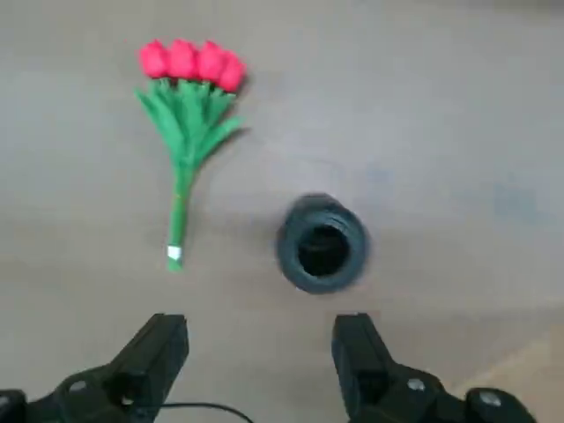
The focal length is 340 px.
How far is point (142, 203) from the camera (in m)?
0.539
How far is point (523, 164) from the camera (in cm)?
49.8
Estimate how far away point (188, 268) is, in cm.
54.7
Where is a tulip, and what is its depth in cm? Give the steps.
Pixel: (153, 55)
Edges: (153, 40), (153, 77)
Apparent size = 77 - 40 = 37 px
Actual size ~ 4.6 cm
Distance = focal length * actual size / apparent size = 340 * 4.6 / 37 = 42.3 cm
